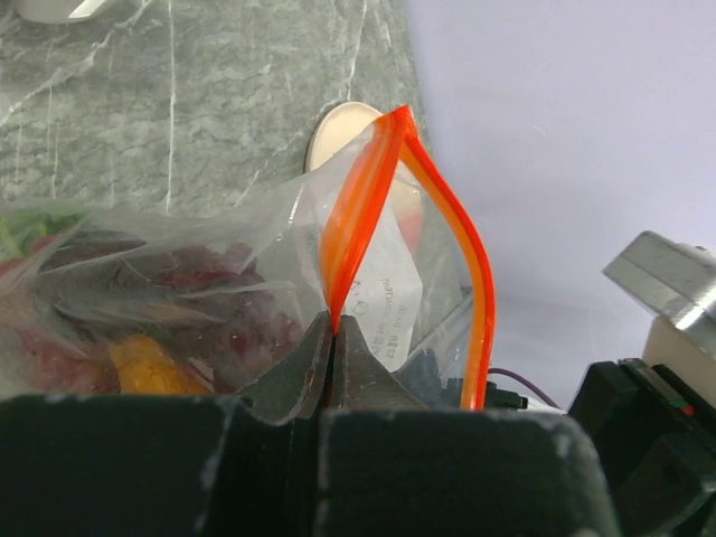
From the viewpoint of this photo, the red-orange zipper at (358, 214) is 14.2cm away.
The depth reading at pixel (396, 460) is 3.1cm.
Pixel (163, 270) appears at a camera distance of 27.9cm.
